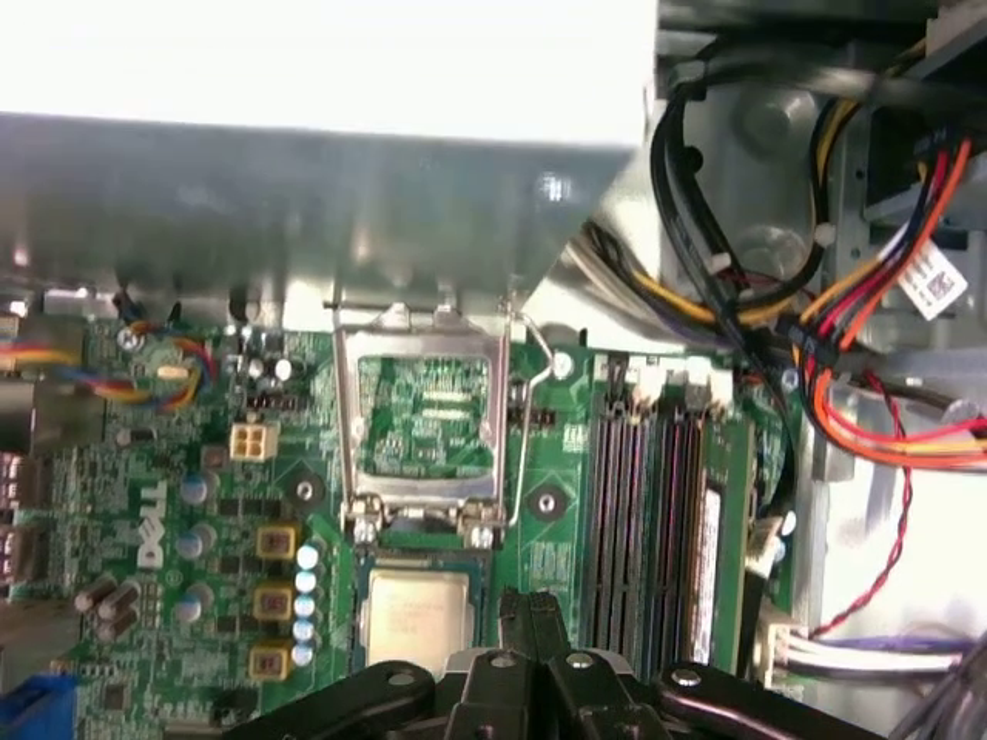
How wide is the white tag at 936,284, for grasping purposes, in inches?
0.5 inches.
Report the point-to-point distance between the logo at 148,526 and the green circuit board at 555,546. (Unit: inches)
5.0 inches.
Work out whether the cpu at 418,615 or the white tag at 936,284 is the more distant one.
The cpu.
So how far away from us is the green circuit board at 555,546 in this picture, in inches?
7.6 inches.
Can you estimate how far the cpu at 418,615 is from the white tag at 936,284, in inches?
6.8 inches.
